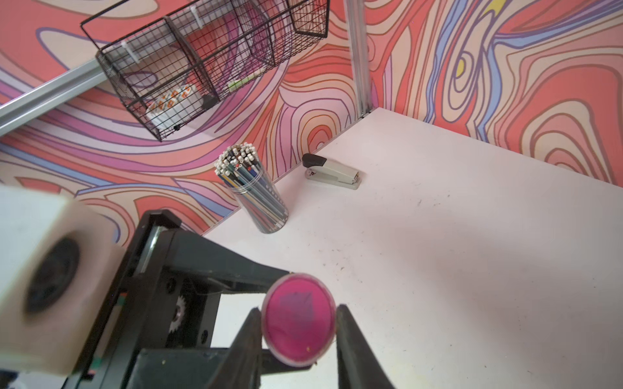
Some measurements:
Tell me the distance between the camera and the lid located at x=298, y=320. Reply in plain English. The camera is 0.091 m from the lid located at x=298, y=320.
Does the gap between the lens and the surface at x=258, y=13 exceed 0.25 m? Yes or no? Yes.
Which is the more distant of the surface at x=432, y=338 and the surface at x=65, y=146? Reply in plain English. My answer is the surface at x=65, y=146.
